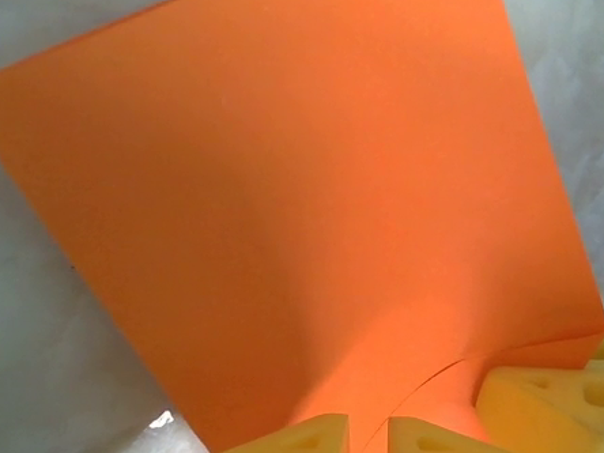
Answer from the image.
(1) How much does the wrist need to advance for the fingertips to be even with the orange sheet at pixel (290, 166)? In cm, please.
Solution: 1.6 cm.
(2) What direction, left or right, puts the gripper in line with the orange sheet at pixel (290, 166)?
[1] right
[2] left
Solution: [2] left
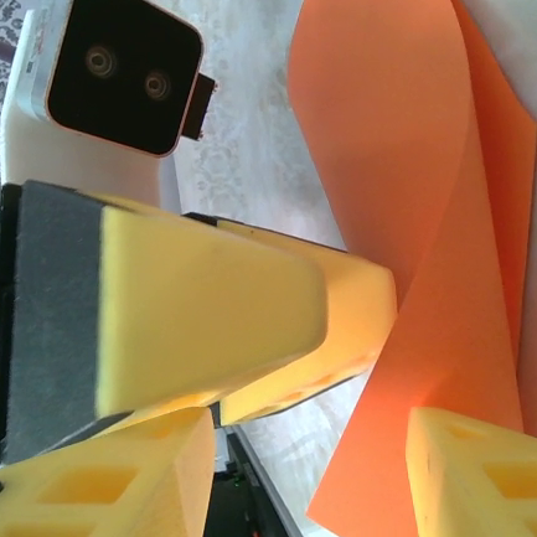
(3) How much does the wrist need to advance for the fingertips to be even with the orange sheet at pixel (401, 123)?
[1] 6.9 cm
[2] 4.0 cm
[3] 2.3 cm
Solution: [1] 6.9 cm
(4) What direction, left or right, puts the gripper in line with the orange sheet at pixel (401, 123)?
[1] right
[2] left
Solution: [1] right
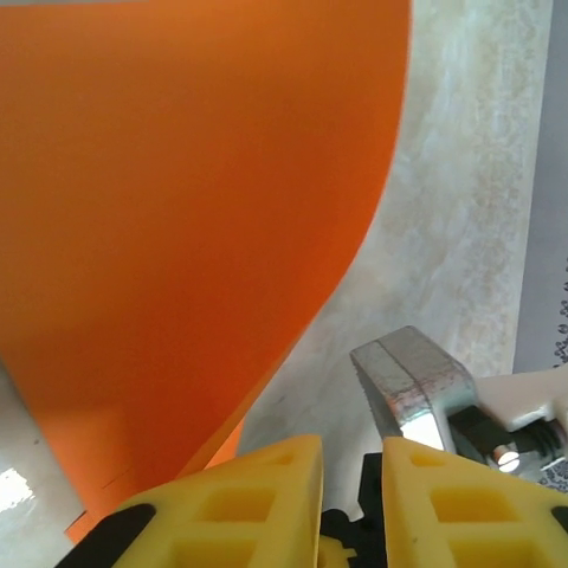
(5) How much does the wrist need to advance for the fingertips to be even with the orange sheet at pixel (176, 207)?
[1] 2.5 cm
[2] 7.5 cm
[3] 13.0 cm
[4] 4.4 cm
Solution: [4] 4.4 cm
(6) What direction, left or right, puts the gripper in line with the orange sheet?
[1] right
[2] left
Solution: [2] left
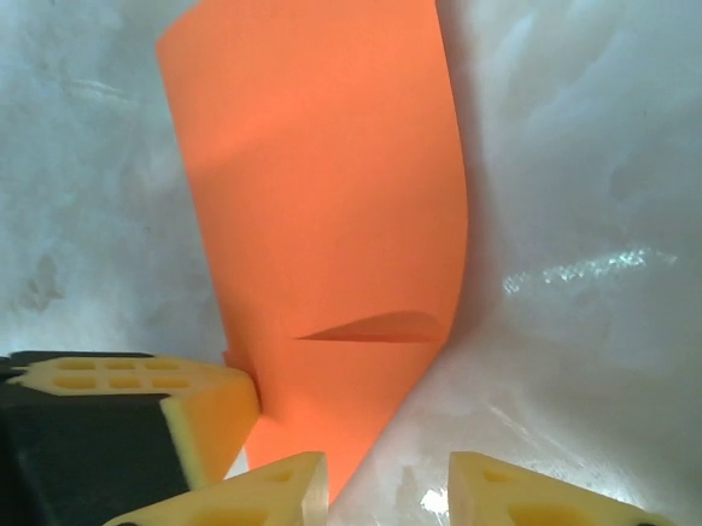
(7) How much does the wrist need to advance for the fingertips to be even with the orange sheet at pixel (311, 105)?
[1] 7.5 cm
[2] 2.5 cm
[3] 13.2 cm
[4] 4.3 cm
Solution: [1] 7.5 cm
(8) What direction, left or right, puts the gripper in line with the orange sheet?
[1] right
[2] left
Solution: [2] left
